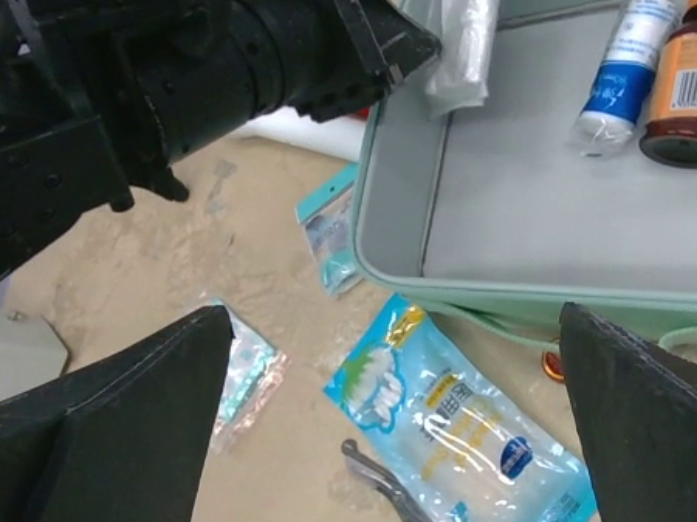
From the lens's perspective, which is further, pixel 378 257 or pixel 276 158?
pixel 276 158

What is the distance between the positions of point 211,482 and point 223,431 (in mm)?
39

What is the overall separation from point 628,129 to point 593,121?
0.76 inches

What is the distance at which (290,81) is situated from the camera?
289mm

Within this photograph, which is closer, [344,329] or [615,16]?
[615,16]

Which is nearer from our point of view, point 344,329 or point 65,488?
point 65,488

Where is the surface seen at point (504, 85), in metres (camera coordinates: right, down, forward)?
(0.109, -0.123, 0.417)

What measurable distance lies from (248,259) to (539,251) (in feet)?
0.83

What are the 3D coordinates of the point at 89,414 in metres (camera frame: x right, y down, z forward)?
(-0.036, 0.021, 0.087)

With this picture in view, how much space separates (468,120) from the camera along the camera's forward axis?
0.43 m

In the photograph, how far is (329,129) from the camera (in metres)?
0.47

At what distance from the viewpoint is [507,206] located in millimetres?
391

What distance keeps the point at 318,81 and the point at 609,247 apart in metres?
0.19

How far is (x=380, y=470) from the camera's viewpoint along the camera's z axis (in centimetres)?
39.3

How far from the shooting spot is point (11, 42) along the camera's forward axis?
0.794ft

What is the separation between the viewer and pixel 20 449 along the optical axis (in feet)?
0.24

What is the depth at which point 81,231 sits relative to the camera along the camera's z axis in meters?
0.70

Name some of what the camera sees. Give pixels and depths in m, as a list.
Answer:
- packet (465, 13): 0.335 m
- blue tube (628, 68): 0.333 m
- brown bottle (694, 90): 0.294 m
- kit floor (617, 206): 0.347 m
